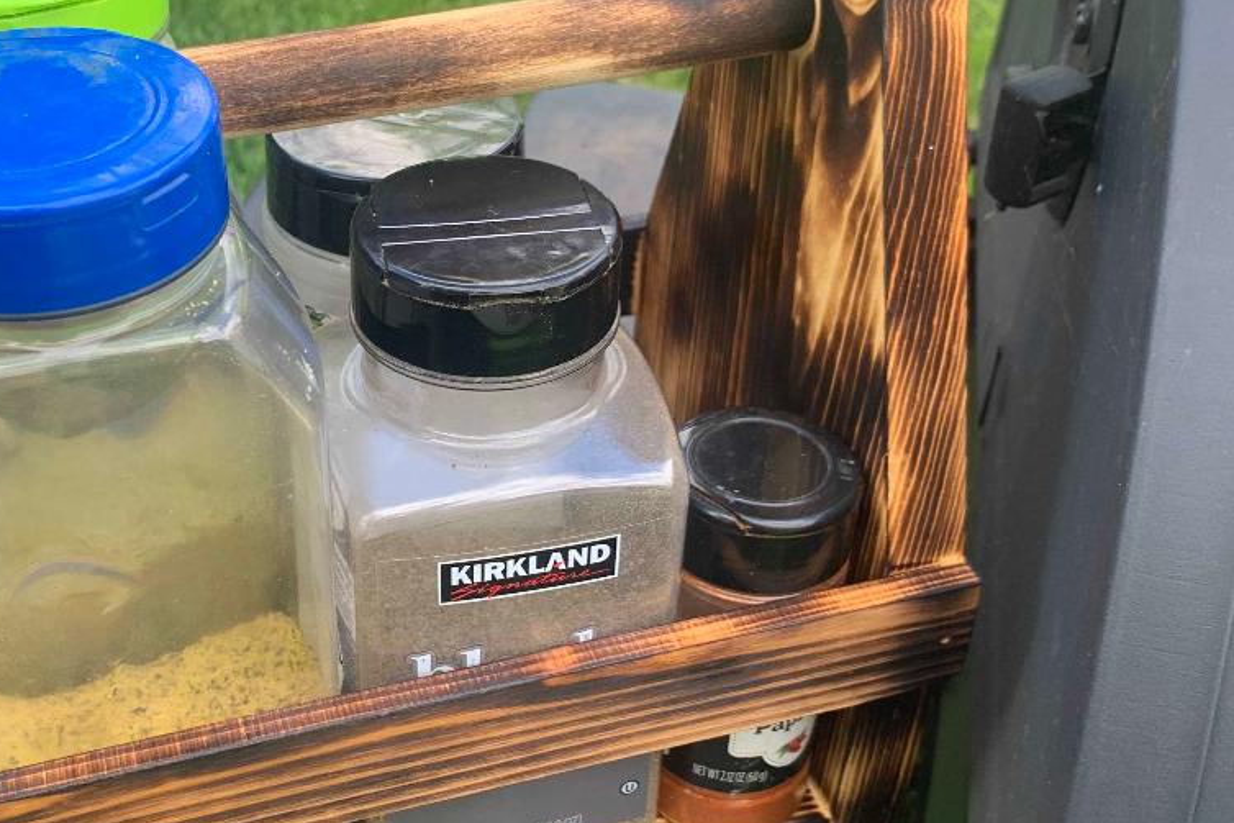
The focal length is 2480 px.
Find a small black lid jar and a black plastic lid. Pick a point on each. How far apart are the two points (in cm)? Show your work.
Small black lid jar: at (744, 559), depth ~ 58.8 cm
Black plastic lid: at (484, 269), depth ~ 54.0 cm
Difference in the image plane ~ 9.1 cm
Depth difference = 58.8 - 54.0 = 4.8 cm
Straight-line distance = sqrt(difference in the image plane**2 + depth difference**2) = sqrt(9.1**2 + 4.8**2) = 10.3 cm
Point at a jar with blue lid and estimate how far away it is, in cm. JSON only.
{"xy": [82, 456], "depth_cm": 55.1}
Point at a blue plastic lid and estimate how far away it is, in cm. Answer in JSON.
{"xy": [33, 169], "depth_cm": 49.7}
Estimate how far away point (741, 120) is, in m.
0.644
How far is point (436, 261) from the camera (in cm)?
54.3
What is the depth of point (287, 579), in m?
0.593
